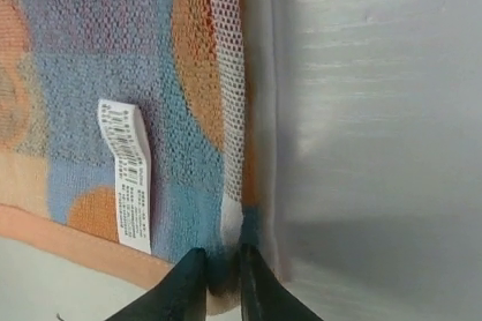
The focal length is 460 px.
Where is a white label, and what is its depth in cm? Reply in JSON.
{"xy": [128, 173], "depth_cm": 16.3}
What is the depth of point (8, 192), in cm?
20.6
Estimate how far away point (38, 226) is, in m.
0.20
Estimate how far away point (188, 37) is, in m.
0.13
